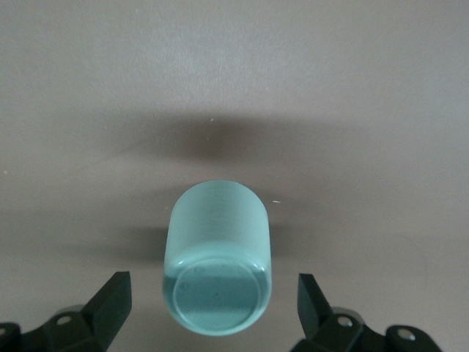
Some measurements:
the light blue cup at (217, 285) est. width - 0.055 metres
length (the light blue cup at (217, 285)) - 0.100 metres
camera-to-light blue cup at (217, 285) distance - 0.138 metres
